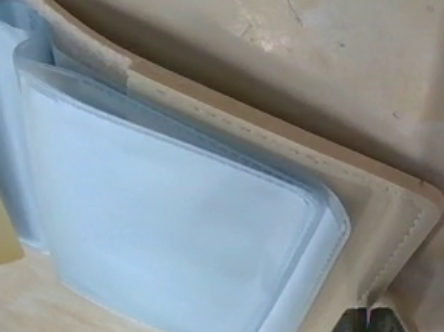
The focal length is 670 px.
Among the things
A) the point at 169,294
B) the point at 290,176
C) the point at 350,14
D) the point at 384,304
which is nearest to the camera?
the point at 350,14

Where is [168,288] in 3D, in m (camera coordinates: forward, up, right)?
(0.169, -0.030, -0.012)

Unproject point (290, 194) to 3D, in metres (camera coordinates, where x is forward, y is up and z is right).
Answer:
(0.119, -0.005, 0.012)

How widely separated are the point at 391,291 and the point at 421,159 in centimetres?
4.6

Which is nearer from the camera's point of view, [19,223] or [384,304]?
[384,304]

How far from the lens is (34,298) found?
27.8 centimetres

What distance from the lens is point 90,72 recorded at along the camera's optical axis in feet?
0.415

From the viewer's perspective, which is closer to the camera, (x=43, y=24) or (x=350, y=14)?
(x=350, y=14)

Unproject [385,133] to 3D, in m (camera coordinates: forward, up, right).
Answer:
(0.111, 0.006, 0.027)

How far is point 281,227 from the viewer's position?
128 millimetres

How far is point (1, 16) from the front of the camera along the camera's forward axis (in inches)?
5.03

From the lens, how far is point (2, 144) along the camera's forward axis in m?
0.160

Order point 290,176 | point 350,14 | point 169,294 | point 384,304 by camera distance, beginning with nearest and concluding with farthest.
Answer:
point 350,14
point 290,176
point 384,304
point 169,294

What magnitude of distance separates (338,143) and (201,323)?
7.9 centimetres

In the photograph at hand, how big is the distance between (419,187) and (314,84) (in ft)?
0.082

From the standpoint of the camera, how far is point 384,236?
12.2 cm

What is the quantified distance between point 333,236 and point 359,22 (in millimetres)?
43

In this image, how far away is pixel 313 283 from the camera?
0.140m

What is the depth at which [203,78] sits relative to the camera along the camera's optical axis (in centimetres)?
12.4

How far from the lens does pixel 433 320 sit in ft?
0.487
